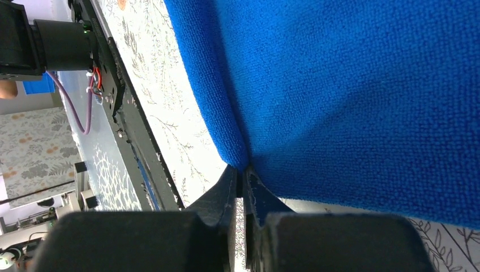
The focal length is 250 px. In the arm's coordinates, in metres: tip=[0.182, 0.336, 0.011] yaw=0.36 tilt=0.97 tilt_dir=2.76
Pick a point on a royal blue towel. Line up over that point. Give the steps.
Royal blue towel: pixel (334, 81)
Where the gripper would land: (240, 167)
Error right in the image: about 0.055 m
Error up in the image: about 0.053 m
Image right, in the arm's axes = (cos(yaw), sin(yaw)) = (cos(0.36), sin(0.36)) = (0.936, 0.352)
Image up, in the arm's axes = (-sin(yaw), cos(yaw)) = (-0.352, 0.936)
Move = error right * image right + error up * image up = 0.055 * (0.936, 0.352) + 0.053 * (-0.352, 0.936) = (0.033, 0.069) m
Target = tip + move = (0.182, 0.336) + (0.033, 0.069) = (0.215, 0.405) m
Length of the move = sqrt(0.033^2 + 0.069^2) = 0.076 m
Lined up already (within 0.02 m)? 0.076 >= 0.02, so no
